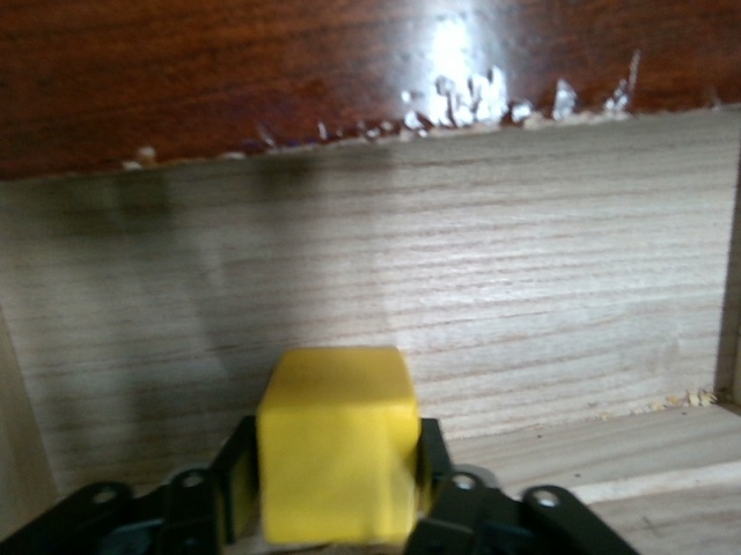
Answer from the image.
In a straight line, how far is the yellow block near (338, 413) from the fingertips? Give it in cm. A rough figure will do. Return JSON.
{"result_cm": 4}
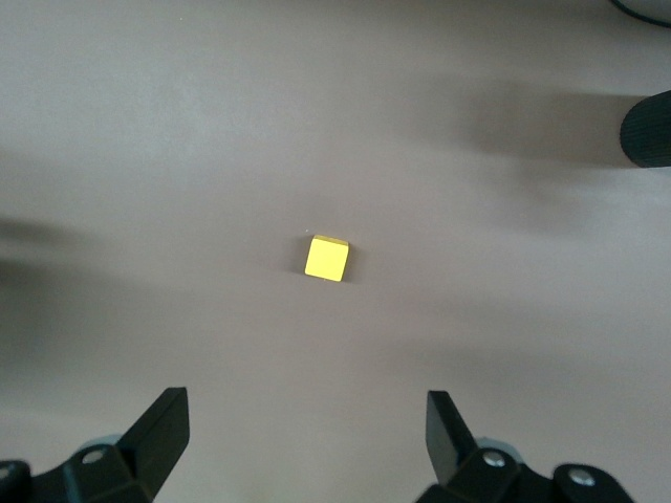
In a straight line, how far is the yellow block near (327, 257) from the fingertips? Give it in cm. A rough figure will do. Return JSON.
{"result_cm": 38}
